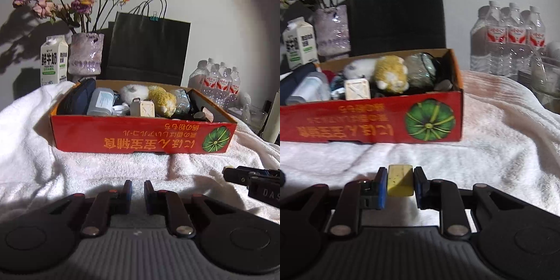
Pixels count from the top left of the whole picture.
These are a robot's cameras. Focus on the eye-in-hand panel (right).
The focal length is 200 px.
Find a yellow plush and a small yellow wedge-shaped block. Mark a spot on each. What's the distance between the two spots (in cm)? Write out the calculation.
Yellow plush: at (391, 73), depth: about 31.8 cm
Small yellow wedge-shaped block: at (399, 180), depth: about 12.8 cm
Difference across the image: about 12.0 cm
Depth difference = 31.8 - 12.8 = 19.0 cm
Straight-line distance = sqrt(difference across the image^2 + depth difference^2) = sqrt(12.0^2 + 19.0^2) = 22.5 cm
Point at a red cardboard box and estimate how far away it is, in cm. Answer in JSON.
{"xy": [359, 124], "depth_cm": 24.6}
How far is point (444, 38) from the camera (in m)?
0.441
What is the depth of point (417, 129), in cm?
23.5
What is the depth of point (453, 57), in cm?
31.3
